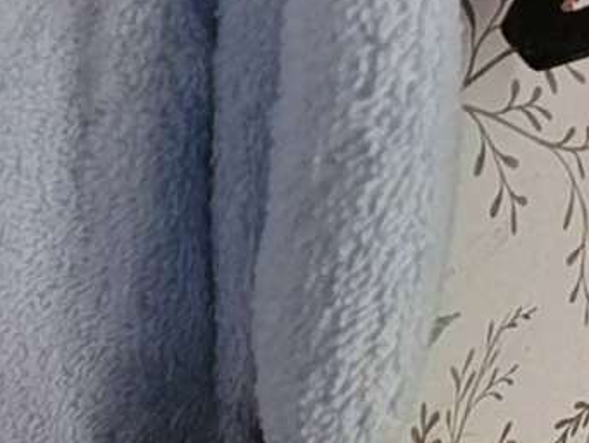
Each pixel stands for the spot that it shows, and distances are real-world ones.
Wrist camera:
The segment joining point [88, 392] and point [92, 30] has a length of 2.2 in.
The range from the camera to point [88, 392] is 3.4 in.
Straight-line distance, point [114, 90] to point [210, 345]: 1.8 in.
In this image, the depth of point [210, 345] is roughly 3.8 in.
From the lens, point [154, 374] is about 3.7 in away.
